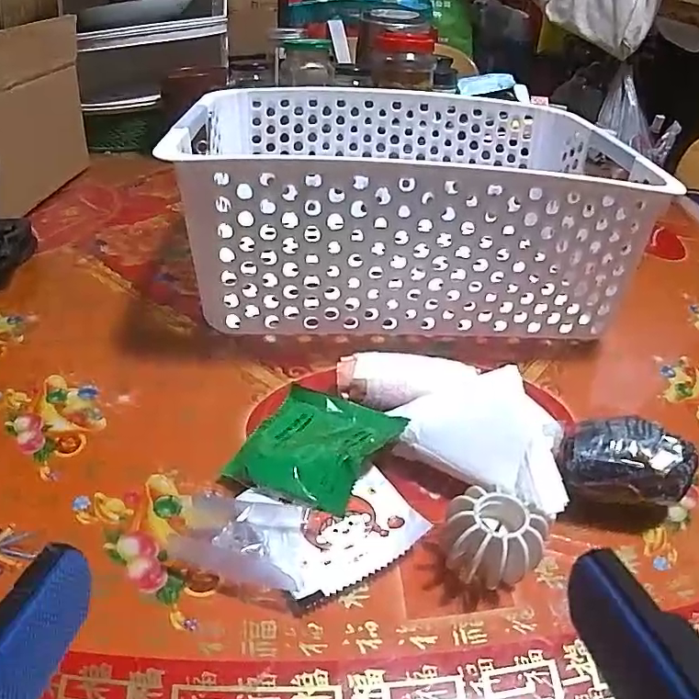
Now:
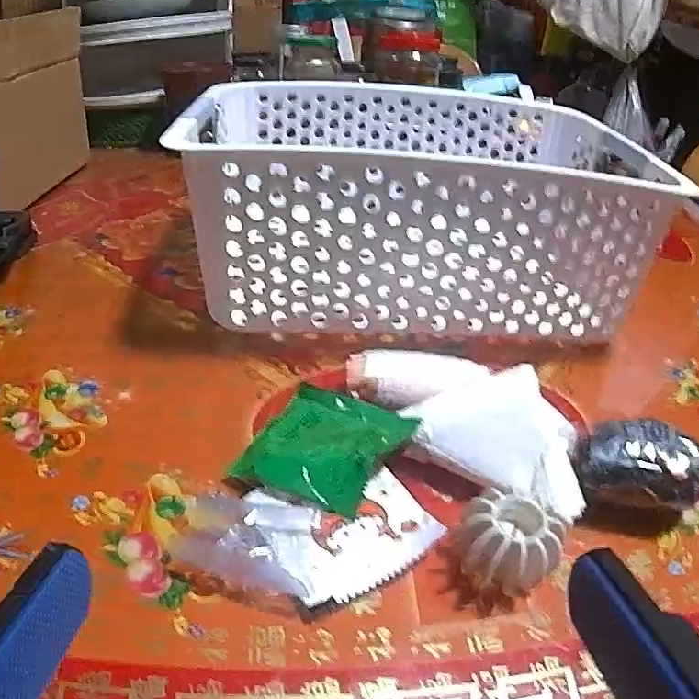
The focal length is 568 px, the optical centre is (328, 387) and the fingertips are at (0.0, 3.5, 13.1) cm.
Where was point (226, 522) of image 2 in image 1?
[221, 520]
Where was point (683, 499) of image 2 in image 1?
[668, 495]
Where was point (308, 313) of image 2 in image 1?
[300, 316]
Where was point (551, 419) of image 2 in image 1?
[536, 417]
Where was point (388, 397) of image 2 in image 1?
[377, 398]
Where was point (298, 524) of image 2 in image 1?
[288, 521]
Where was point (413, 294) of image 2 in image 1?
[403, 296]
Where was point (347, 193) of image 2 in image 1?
[336, 199]
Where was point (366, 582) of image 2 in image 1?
[354, 577]
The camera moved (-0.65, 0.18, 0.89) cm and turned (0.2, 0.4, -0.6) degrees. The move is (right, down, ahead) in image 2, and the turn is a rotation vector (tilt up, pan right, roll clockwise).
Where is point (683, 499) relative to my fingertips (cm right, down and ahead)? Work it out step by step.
Match in image 1: (668, 495)
Lens distortion: too large to triangulate
Depth: about 22.4 cm
Right of the camera: about 16.6 cm
Down from the camera: about 5.3 cm
From the fingertips = (right, down, depth) - fingertips = (16.6, 5.3, 22.4) - (0.0, 3.5, 13.1) = (16.6, 1.8, 9.3) cm
Would the fingertips close on that exact spot? no
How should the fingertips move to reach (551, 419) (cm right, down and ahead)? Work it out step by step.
Match in image 1: (536, 417)
Lens distortion: too large to triangulate
Depth: about 24.8 cm
Right of the camera: about 10.3 cm
Down from the camera: about 1.5 cm
From the fingertips = (right, down, depth) - fingertips = (10.3, 1.5, 24.8) - (0.0, 3.5, 13.1) = (10.3, -2.0, 11.7) cm
Would the fingertips close on that exact spot? no
